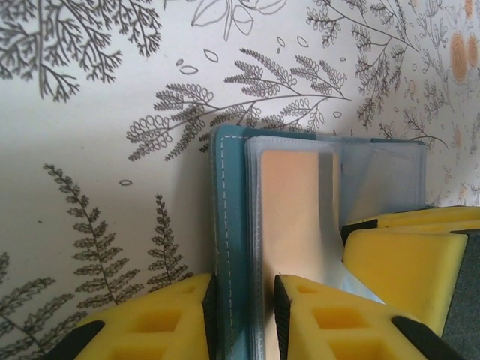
Operator: In 3D, how far are the fingertips from the card holder at (229, 226) (cm)?
Robot: Around 2.3 cm to the card holder at (229, 226).
